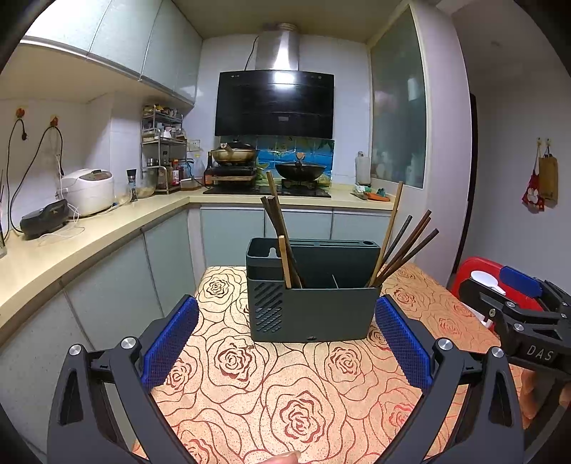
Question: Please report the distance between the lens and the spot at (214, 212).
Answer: 115.2 cm.

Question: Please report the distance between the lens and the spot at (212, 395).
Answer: 23.0 cm.

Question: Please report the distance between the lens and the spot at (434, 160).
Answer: 79.7 cm.

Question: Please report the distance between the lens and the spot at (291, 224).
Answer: 117.7 cm.

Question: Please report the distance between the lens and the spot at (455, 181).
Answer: 82.2 cm.

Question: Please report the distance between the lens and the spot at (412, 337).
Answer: 7.3 cm.

